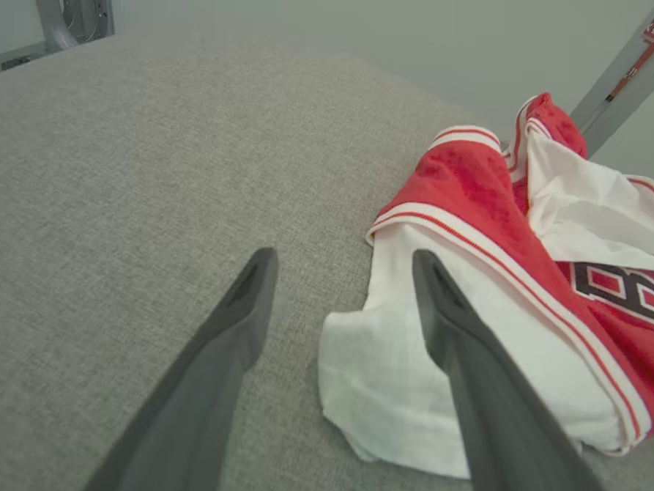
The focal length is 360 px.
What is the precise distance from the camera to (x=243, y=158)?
20.5 cm

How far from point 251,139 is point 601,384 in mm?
213

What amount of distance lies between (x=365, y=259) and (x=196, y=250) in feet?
0.262

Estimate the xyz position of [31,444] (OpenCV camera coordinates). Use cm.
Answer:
(-9.1, 6.1, 10.7)

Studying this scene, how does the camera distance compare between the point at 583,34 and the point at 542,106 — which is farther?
the point at 583,34

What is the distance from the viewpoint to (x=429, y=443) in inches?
4.89

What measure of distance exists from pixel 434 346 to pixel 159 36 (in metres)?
0.336

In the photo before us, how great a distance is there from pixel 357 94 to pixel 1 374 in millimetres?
281

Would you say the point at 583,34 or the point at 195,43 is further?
the point at 583,34

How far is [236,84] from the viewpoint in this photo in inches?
10.20

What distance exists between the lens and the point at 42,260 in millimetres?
141

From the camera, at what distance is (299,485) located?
11.8 cm

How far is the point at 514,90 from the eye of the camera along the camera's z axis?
23.84 inches

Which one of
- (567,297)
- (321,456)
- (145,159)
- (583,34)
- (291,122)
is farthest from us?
(583,34)

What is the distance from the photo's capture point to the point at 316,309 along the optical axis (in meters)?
0.155

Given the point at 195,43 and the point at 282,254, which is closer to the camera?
the point at 282,254

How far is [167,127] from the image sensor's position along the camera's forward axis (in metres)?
0.209

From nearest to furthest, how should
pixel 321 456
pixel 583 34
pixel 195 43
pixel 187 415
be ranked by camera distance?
pixel 187 415, pixel 321 456, pixel 195 43, pixel 583 34

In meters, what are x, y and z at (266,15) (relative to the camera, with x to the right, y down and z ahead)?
(-0.117, -0.445, 0.674)

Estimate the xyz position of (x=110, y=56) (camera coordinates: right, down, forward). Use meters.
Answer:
(-0.159, -0.139, 0.257)

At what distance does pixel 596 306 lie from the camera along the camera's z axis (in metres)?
0.165

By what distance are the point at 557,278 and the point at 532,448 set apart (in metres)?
0.128

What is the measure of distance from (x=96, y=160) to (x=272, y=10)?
2.083 feet
